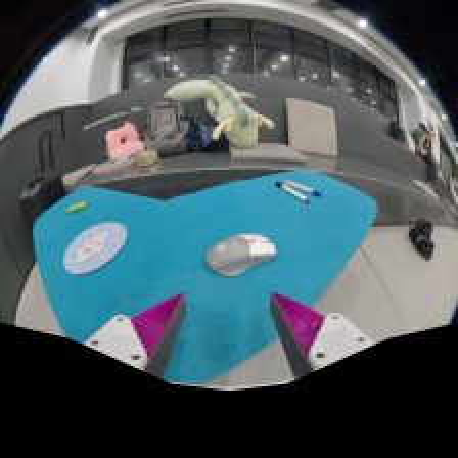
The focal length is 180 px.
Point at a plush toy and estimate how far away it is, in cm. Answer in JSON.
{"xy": [240, 123], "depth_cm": 93.0}
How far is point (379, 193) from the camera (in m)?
0.909
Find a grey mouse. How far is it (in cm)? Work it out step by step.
Location: (236, 254)
Opposite edges: (233, 238), (247, 269)
Size in the image = sqrt((247 - 233)^2 + (269 - 238)^2) = 34 px
Real size ≈ 6.0 cm
Distance = focal length * real size / size in the image = 180 * 6.0 / 34 = 31.8 cm
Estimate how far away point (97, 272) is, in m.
0.278
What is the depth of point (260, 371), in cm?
45.3
